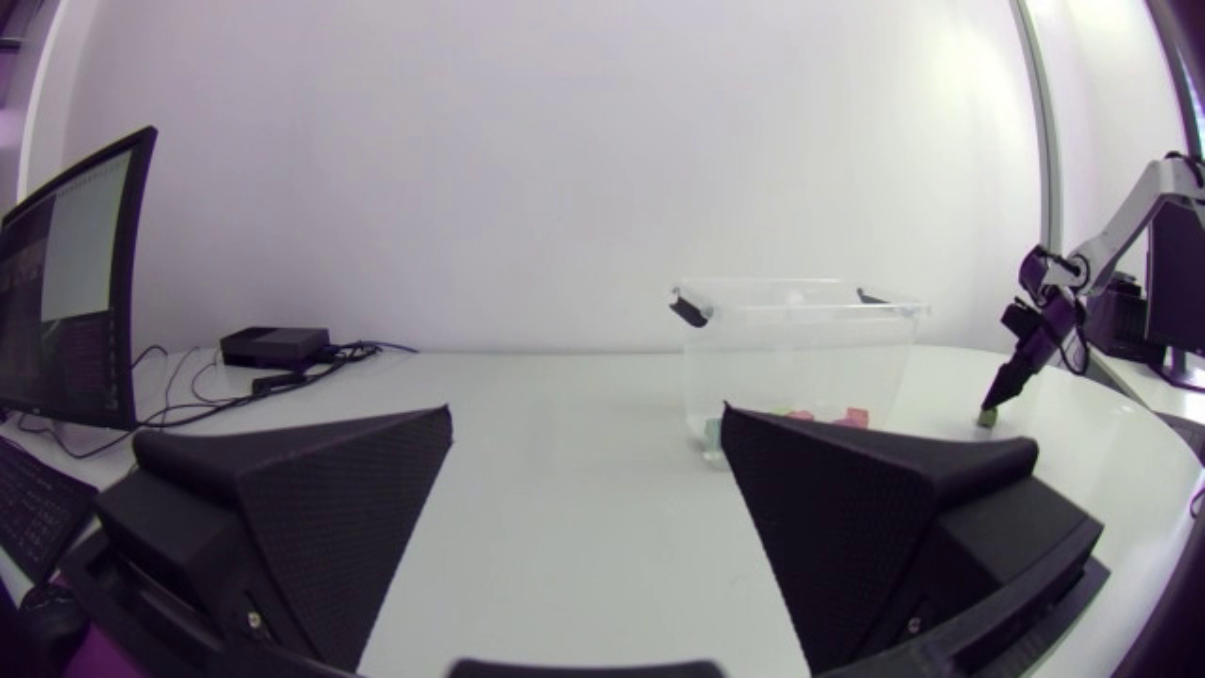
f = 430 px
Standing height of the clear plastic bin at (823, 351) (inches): 7.0
